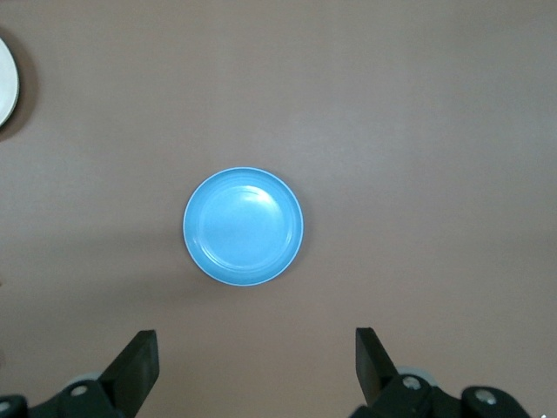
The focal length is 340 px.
blue plate in view = true
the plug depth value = no plug visible
